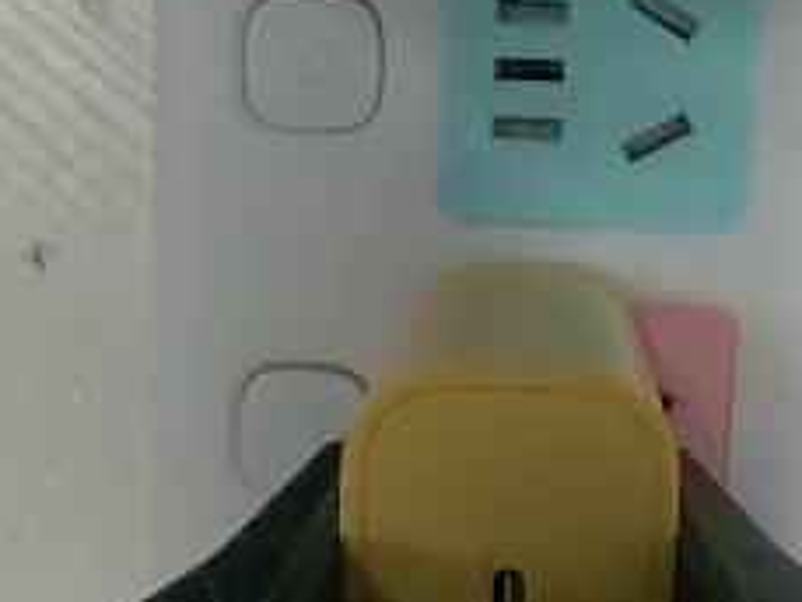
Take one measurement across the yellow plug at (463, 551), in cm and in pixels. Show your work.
Physical span: about 2.7 cm
Opposite edges: (348, 551), (674, 551)
Span in the image = 674 - 348 = 326 px
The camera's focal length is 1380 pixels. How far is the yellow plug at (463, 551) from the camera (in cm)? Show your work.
Distance = focal length * physical span / span in the image = 1380 * 2.7 / 326 = 11.4 cm
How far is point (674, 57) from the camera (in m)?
0.170
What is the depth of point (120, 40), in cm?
18.4
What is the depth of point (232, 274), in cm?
18.2
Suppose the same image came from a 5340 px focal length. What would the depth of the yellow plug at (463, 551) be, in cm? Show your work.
Distance = focal length * physical span / span in the image = 5340 * 2.7 / 326 = 44.2 cm
